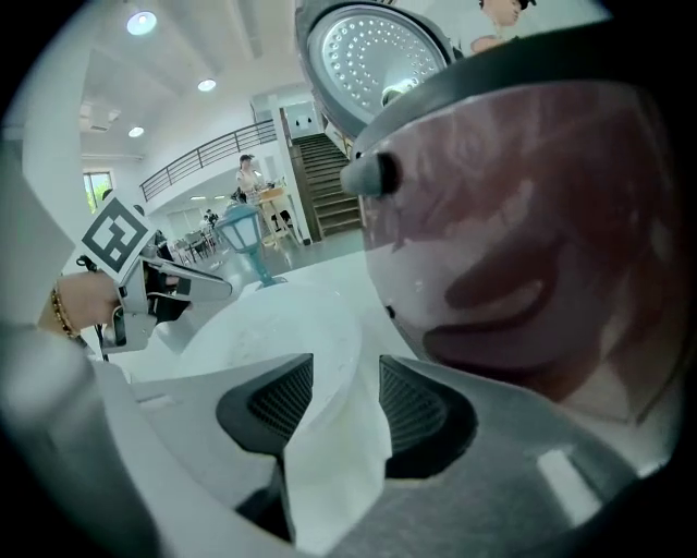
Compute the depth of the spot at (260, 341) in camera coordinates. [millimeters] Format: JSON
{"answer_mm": 208}
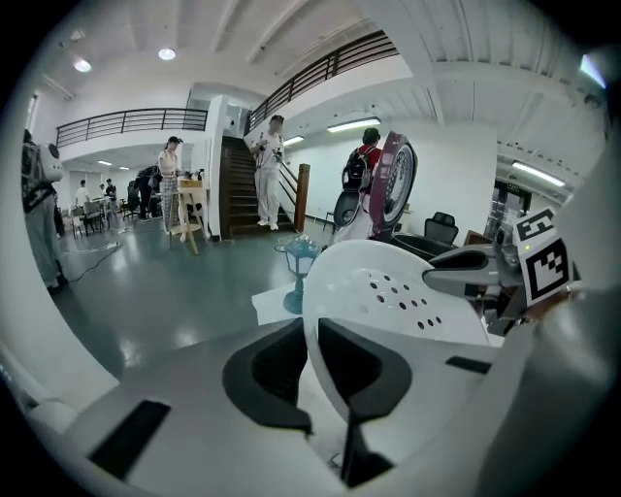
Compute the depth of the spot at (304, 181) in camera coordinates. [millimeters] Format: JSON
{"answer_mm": 2533}
